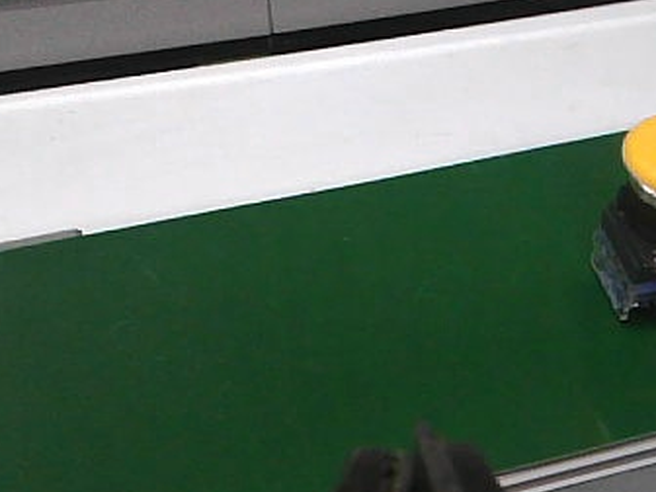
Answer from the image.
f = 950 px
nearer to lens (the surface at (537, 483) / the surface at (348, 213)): The surface at (537, 483).
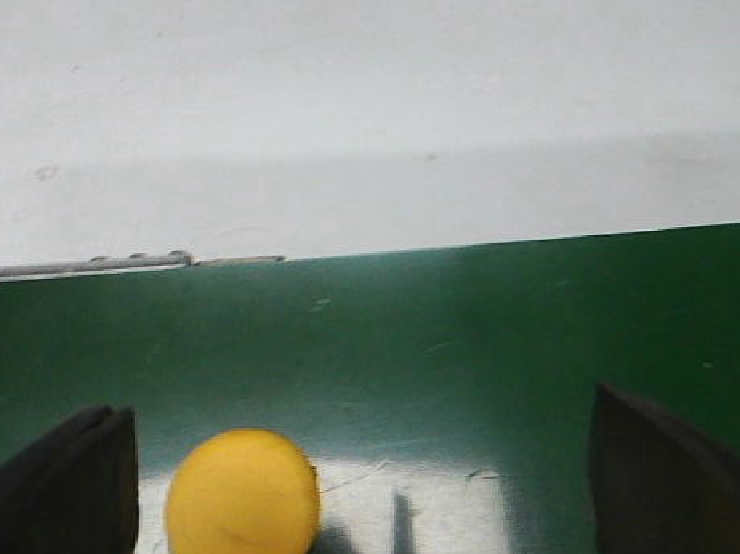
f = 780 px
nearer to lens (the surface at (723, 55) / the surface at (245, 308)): The surface at (245, 308).
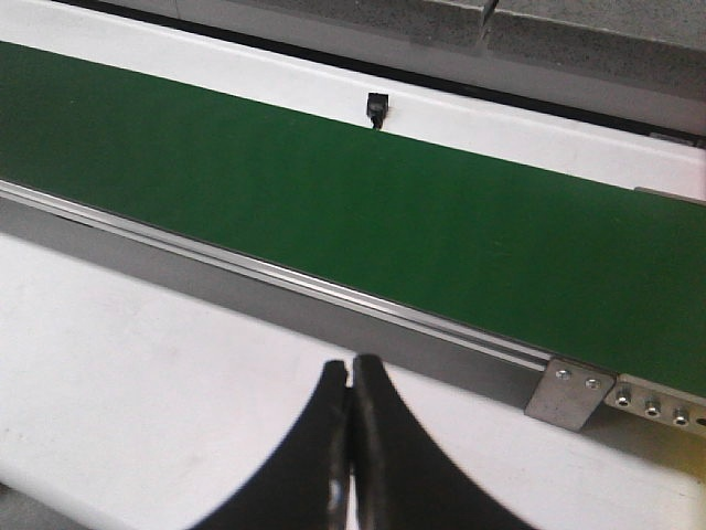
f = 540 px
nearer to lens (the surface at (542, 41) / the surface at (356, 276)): The surface at (356, 276).
